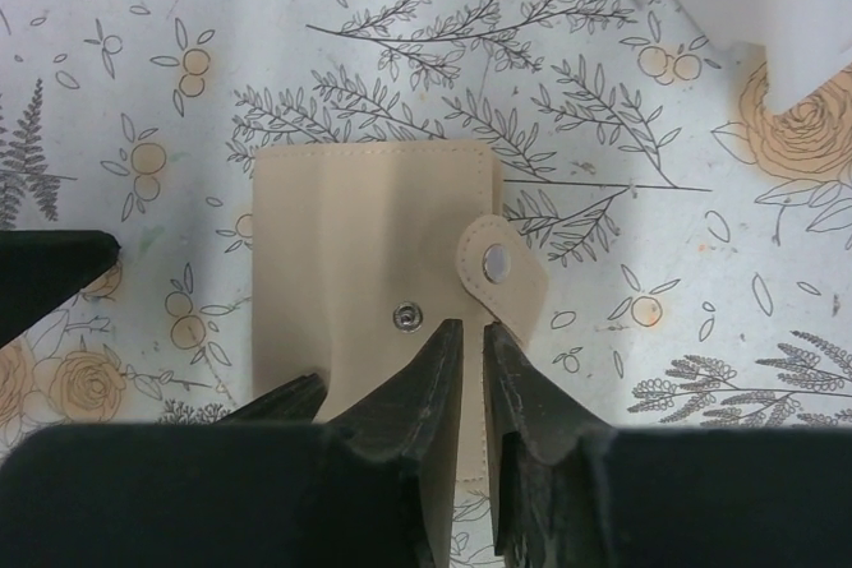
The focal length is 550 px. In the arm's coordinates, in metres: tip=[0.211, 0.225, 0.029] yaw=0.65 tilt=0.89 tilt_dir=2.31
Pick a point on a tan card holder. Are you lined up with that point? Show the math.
Tan card holder: at (381, 230)
Going straight down, the gripper lands at: (479, 329)
Gap right in the picture ≈ -0.028 m
Gap up in the picture ≈ 0.030 m
Picture right, in the arm's axes = (cos(yaw), sin(yaw)) = (cos(0.65), sin(0.65)) = (0.796, 0.605)
Picture up, in the arm's axes = (-sin(yaw), cos(yaw)) = (-0.605, 0.796)
Move = gap right × picture right + gap up × picture up = -0.028 × (0.796, 0.605) + 0.030 × (-0.605, 0.796) = (-0.040, 0.007) m
Goal = tip + move = (0.211, 0.225) + (-0.040, 0.007) = (0.171, 0.232) m
Length of the move = √((-0.040)² + 0.007²) = 0.041 m
Lined up (within 0.02 m)? 0.041 ≥ 0.02, so no
